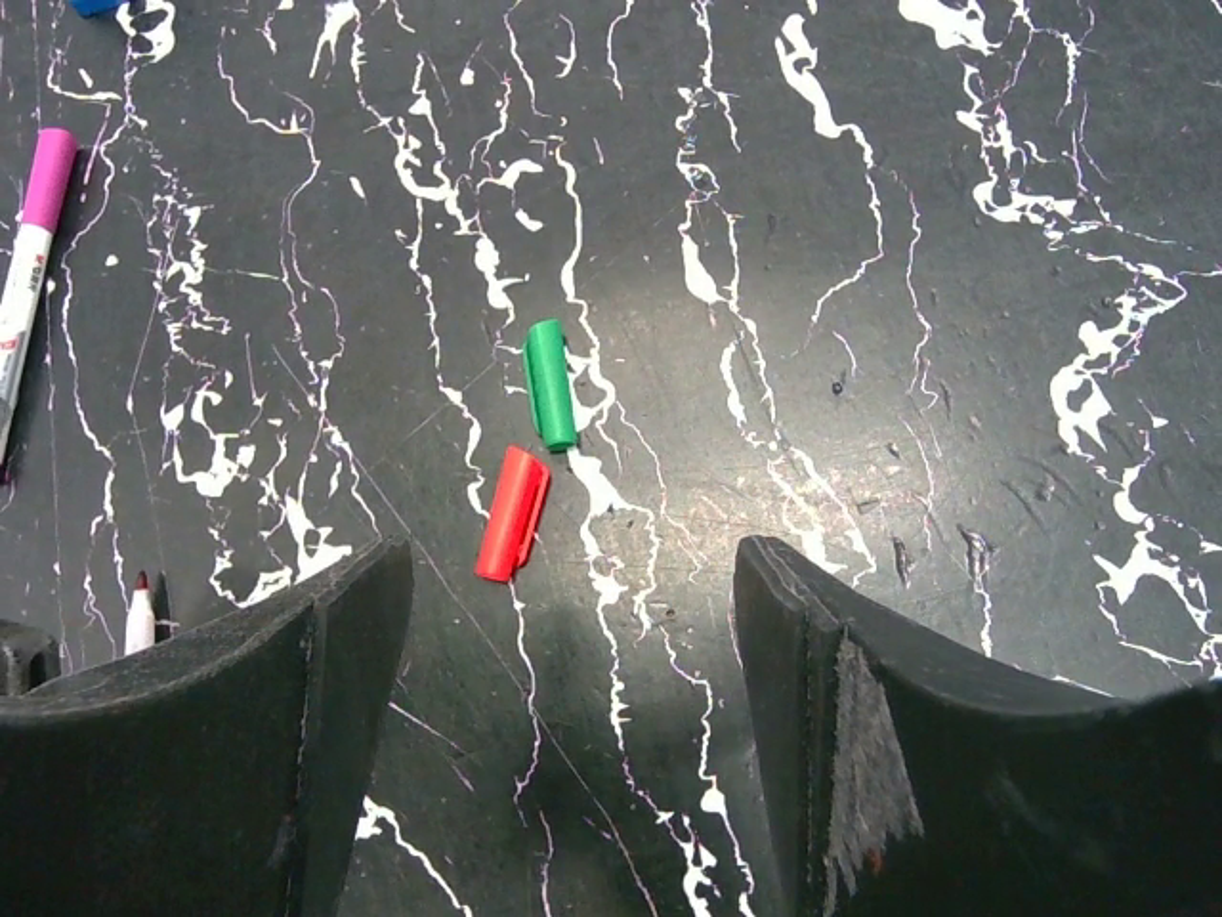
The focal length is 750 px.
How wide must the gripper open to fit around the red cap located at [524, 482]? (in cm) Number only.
1.5
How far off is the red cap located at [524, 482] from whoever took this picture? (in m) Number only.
0.236
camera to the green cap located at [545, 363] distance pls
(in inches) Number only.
9.6
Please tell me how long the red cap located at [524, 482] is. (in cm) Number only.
4.0
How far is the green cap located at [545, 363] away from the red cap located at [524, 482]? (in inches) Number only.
1.5
